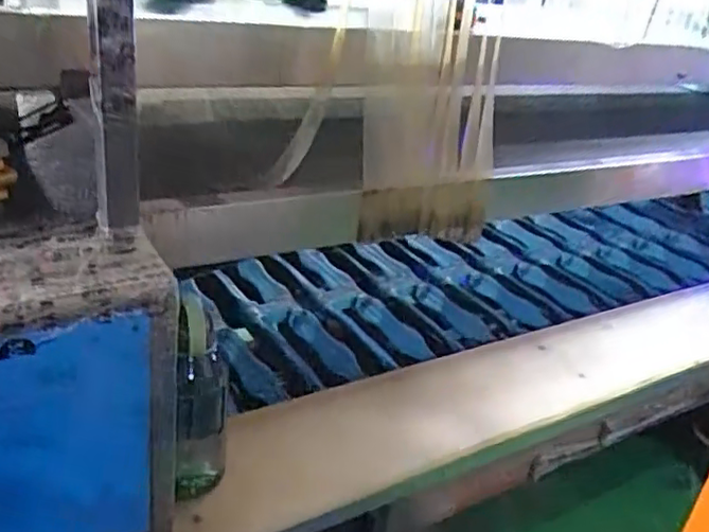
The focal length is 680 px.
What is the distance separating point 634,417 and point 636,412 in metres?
0.017

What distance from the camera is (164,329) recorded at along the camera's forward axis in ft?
2.537

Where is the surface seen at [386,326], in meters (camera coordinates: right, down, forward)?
(0.078, 0.149, 1.673)

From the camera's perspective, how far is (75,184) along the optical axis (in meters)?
0.968

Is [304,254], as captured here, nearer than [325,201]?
No

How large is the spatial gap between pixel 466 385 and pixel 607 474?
2.747 ft

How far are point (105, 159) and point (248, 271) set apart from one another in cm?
86.6

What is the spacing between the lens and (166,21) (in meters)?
0.908

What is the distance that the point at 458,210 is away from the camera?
113.7 cm

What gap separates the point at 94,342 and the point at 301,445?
16.81 inches

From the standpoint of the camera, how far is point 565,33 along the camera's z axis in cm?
141.0

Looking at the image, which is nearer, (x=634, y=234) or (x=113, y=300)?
(x=113, y=300)

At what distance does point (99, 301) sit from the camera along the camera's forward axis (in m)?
0.707

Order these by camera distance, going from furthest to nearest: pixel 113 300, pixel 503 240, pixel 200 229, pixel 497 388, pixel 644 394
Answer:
pixel 503 240 > pixel 644 394 > pixel 497 388 > pixel 200 229 > pixel 113 300

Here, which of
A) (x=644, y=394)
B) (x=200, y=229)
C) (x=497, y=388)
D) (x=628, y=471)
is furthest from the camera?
(x=628, y=471)

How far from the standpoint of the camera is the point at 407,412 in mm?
1152

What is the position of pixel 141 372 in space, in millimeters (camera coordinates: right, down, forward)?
(-240, 120, 767)

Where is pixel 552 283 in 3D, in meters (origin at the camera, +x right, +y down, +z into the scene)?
(0.547, 0.048, 1.887)

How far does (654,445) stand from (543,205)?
856 millimetres

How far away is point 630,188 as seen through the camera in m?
1.475

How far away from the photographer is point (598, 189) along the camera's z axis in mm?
1387

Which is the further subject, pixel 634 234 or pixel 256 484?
pixel 634 234

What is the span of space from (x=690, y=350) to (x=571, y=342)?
278mm
